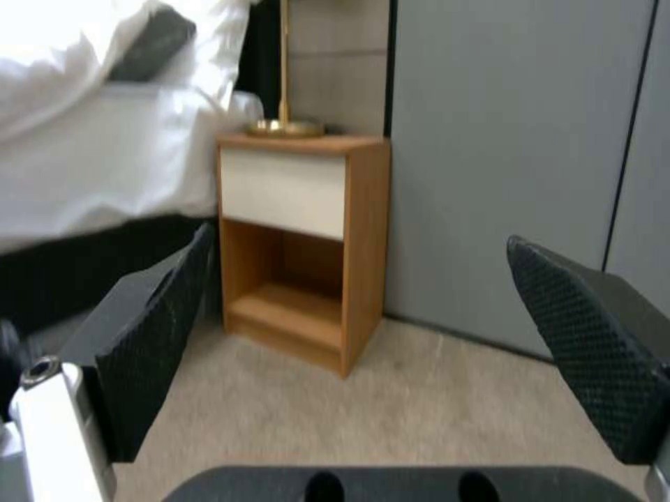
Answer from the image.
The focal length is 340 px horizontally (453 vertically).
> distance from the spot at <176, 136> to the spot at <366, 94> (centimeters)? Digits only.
48.9
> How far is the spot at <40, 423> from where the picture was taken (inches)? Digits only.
2.5
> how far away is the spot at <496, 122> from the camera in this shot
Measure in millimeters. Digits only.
819
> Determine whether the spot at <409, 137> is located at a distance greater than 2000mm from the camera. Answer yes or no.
No
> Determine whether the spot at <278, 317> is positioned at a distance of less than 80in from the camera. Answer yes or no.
Yes
